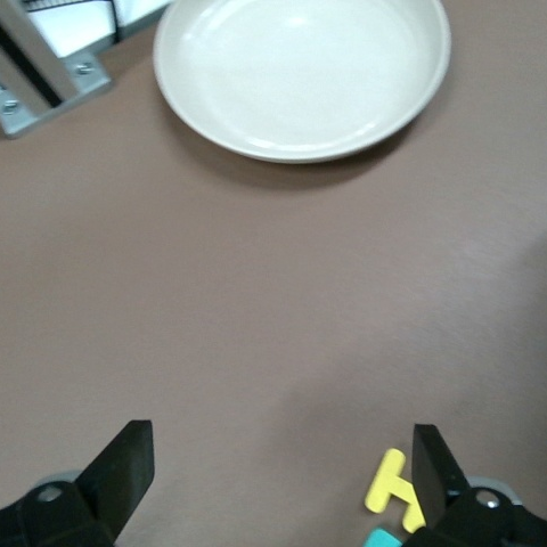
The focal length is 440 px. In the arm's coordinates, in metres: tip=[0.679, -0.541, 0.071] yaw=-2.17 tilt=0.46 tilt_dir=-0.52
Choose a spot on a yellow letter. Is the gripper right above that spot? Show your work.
Yellow letter: pixel (390, 482)
Spot straight below the gripper: (298, 446)
Error right in the picture ≈ 0.046 m
Error up in the picture ≈ -0.018 m
Picture right, in the arm's axes = (cos(yaw), sin(yaw)) = (cos(-2.17), sin(-2.17)) = (-0.564, -0.826)
Picture up, in the arm's axes = (-sin(yaw), cos(yaw)) = (0.826, -0.564)
Move = error right × picture right + error up × picture up = 0.046 × (-0.564, -0.826) + (-0.018) × (0.826, -0.564) = (-0.041, -0.028) m
Target = tip + move = (0.679, -0.541) + (-0.041, -0.028) = (0.638, -0.569) m
Distance to move = √((-0.041)² + (-0.028)²) = 0.050 m
Lined up (within 0.02 m)? 0.050 ≥ 0.02, so no
